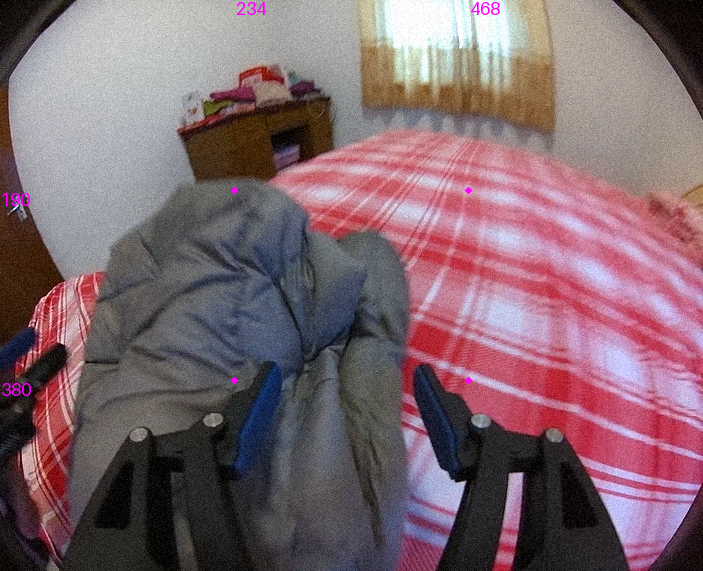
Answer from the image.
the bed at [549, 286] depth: 25.2 centimeters
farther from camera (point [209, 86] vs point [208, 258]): Point [209, 86]
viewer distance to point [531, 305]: 23.6 centimeters
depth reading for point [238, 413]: 7.8 centimeters
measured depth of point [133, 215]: 136.4 centimeters
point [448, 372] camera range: 19.6 centimeters
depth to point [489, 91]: 121.2 centimeters
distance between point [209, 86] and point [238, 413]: 234.0 centimeters
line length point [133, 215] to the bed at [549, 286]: 208.1 centimeters
